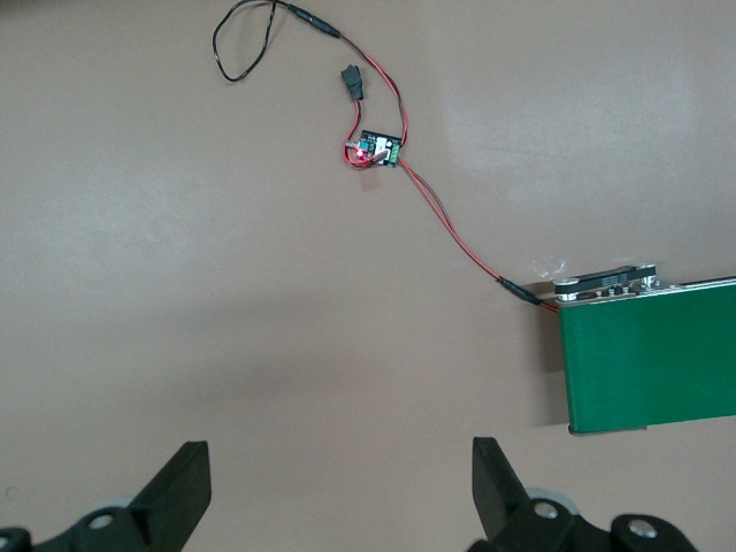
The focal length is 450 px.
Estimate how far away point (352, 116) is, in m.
0.54
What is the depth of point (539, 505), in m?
0.11
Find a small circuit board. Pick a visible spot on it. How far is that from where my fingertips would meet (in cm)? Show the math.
Where the fingertips would meet: pixel (343, 449), depth ~ 16.4 cm
Small circuit board: pixel (374, 143), depth ~ 53.1 cm
Ahead = object depth - fingertip depth = 53.1 - 16.4 = 36.7 cm
Right of the fingertips ~ 1.4 cm
Down from the fingertips ~ -22.7 cm
Distance = sqrt(ahead**2 + right**2 + down**2) = sqrt(36.7**2 + 1.4**2 + (-22.7)**2) = 43.2 cm
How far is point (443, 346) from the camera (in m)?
0.57
